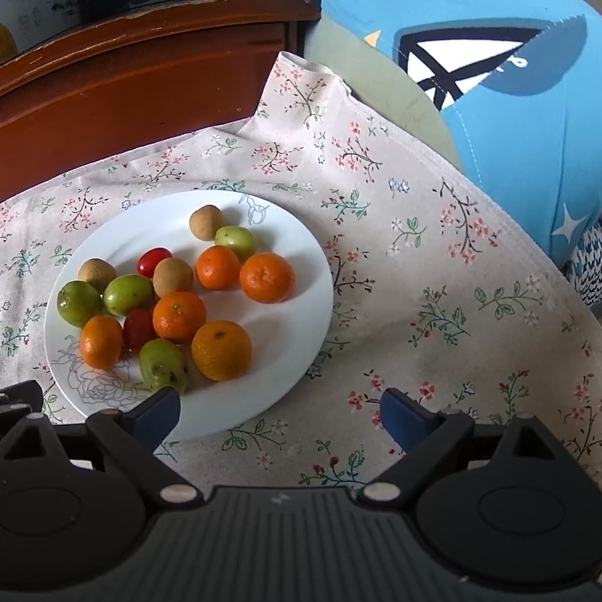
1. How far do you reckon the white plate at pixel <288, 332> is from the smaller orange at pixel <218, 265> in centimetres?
Roughly 6.2 centimeters
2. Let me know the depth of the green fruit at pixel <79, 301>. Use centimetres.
Roughly 19.5 centimeters
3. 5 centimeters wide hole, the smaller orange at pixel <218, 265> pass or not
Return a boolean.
True
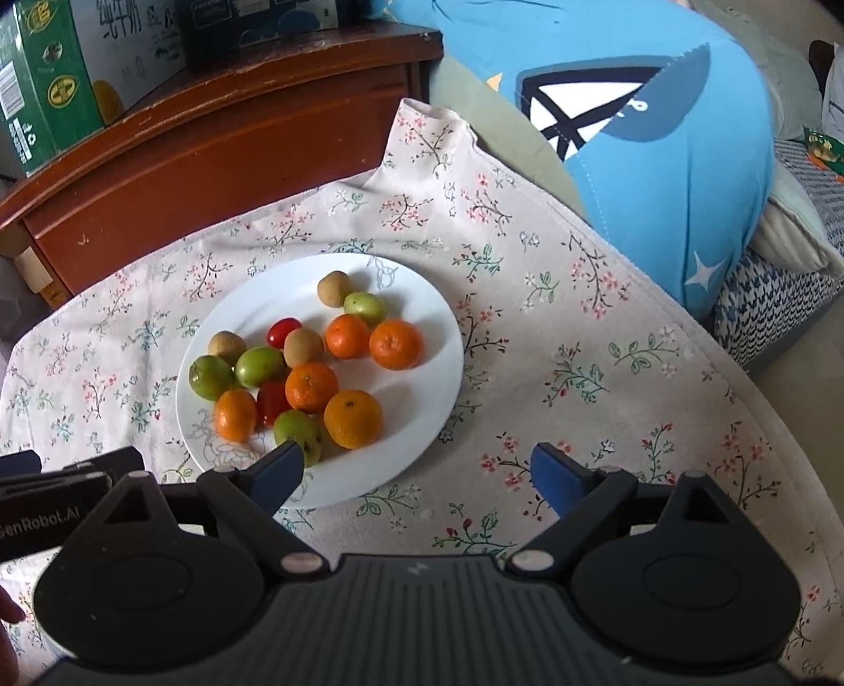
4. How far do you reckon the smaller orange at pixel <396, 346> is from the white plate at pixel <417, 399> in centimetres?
Roughly 3.5 centimeters
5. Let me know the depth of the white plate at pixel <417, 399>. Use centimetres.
Roughly 24.0 centimeters
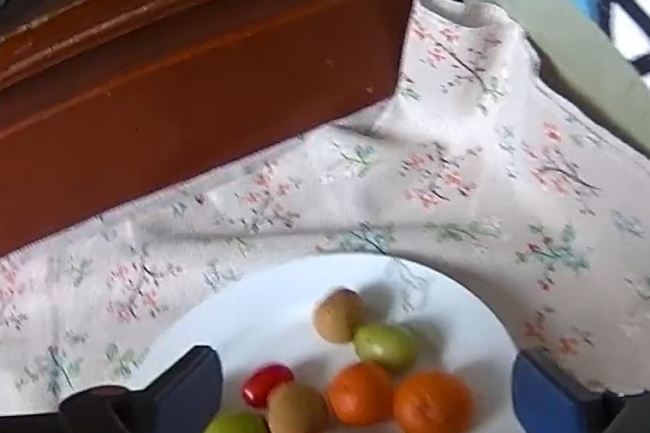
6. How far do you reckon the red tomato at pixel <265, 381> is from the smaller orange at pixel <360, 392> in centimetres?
Roughly 5.1 centimeters
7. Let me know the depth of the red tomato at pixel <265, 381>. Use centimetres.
Roughly 29.6 centimeters
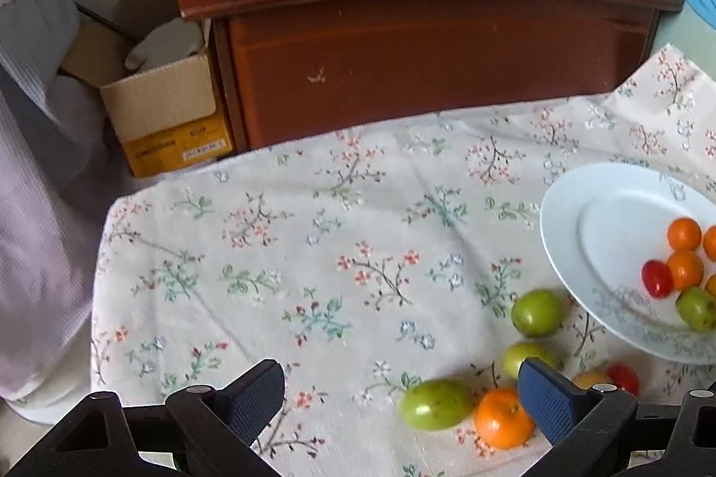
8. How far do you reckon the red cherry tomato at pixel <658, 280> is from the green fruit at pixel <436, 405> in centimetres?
Roughly 18.2 centimeters
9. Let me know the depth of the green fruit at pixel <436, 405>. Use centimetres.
Roughly 21.3 centimeters
